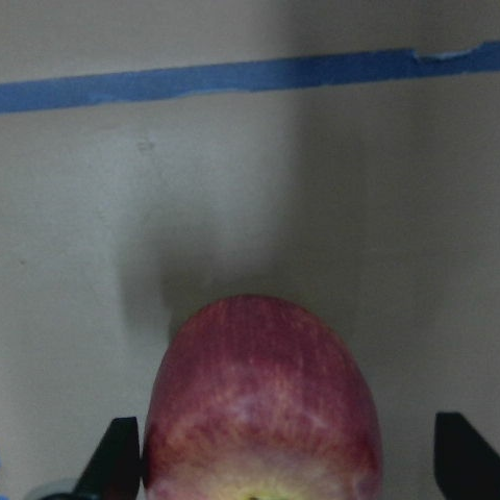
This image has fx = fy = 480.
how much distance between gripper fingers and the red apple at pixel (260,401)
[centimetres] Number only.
3.4
